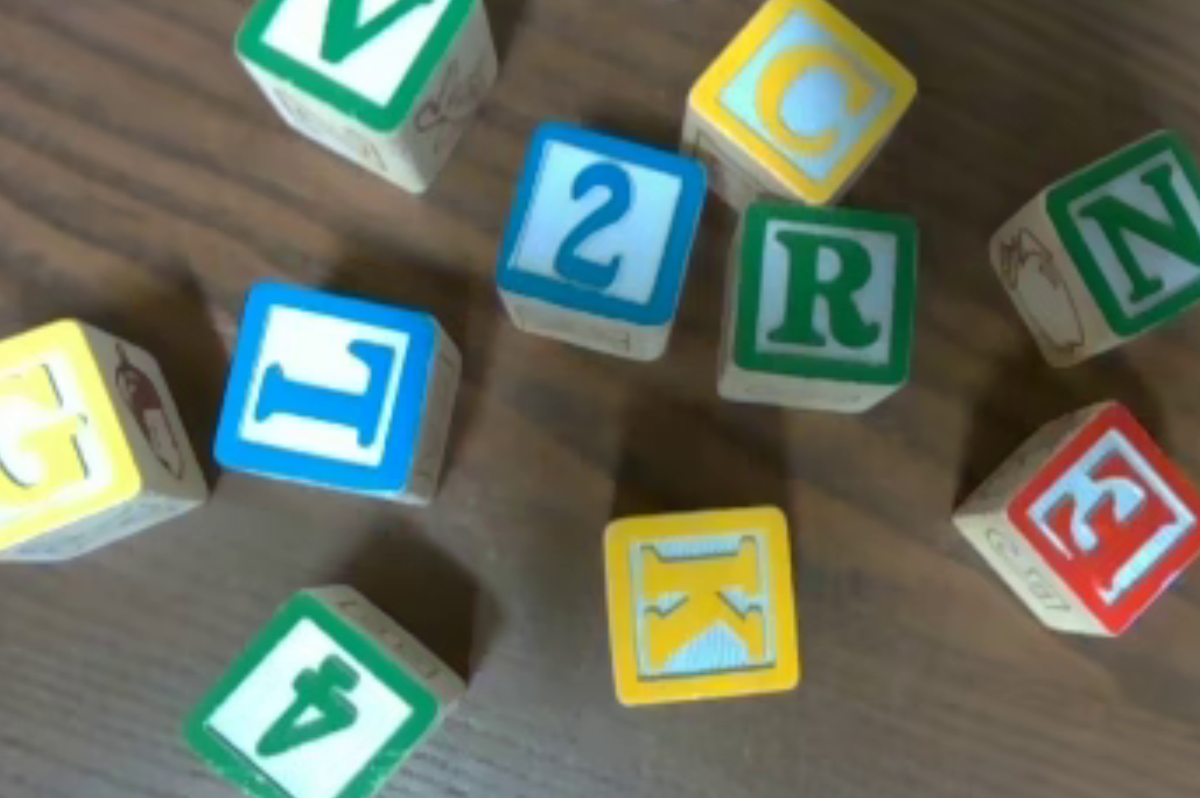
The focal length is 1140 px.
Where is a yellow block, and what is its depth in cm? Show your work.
Position in the image: (697, 565)
Endpoints: (611, 613), (793, 598)
Size in pixels = √((793 − 611)² + (613 − 598)²) = 183 px
Real size ≈ 3.0 cm
Depth = focal length × real size ÷ size in pixels = 1140 × 3.0 ÷ 183 = 18.7 cm
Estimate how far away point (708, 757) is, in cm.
21.3
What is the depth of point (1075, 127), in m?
0.230
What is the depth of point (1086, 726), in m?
0.223
